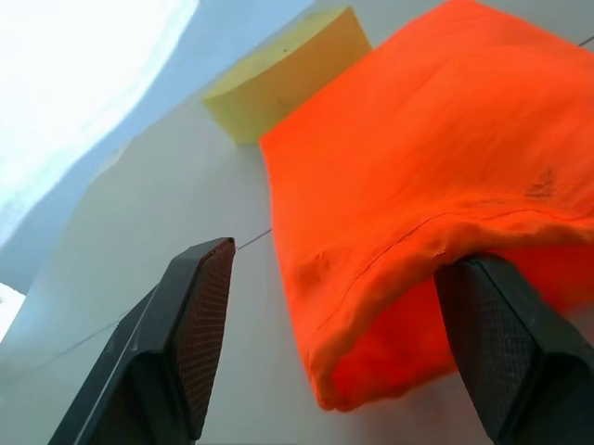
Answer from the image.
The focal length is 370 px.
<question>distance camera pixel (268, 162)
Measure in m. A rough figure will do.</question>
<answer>About 0.23 metres</answer>
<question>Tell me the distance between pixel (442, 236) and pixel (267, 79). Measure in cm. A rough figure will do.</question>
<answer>About 21 centimetres</answer>
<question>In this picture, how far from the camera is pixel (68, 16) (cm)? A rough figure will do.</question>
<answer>About 59 centimetres</answer>
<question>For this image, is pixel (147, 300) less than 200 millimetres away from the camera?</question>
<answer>Yep</answer>
